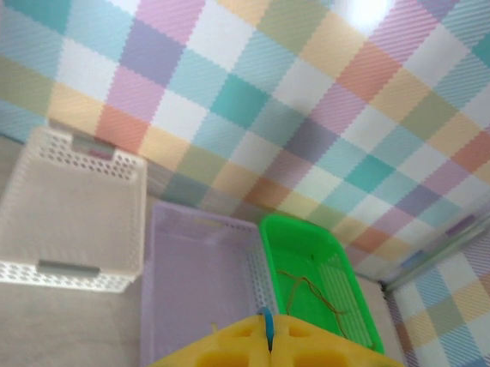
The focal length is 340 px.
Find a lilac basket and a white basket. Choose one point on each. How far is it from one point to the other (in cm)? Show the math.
Lilac basket: pixel (207, 278), depth: about 70.9 cm
White basket: pixel (71, 213), depth: about 62.8 cm
Gap across the image: about 27.7 cm
Depth gap = 70.9 - 62.8 = 8.1 cm
Straight-line distance = sqrt(gap across the image^2 + depth gap^2) = sqrt(27.7^2 + 8.1^2) = 28.9 cm
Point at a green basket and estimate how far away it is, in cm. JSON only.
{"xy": [302, 249], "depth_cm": 91.5}
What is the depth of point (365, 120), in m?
0.692
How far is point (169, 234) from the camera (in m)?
0.727
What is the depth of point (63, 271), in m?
0.479
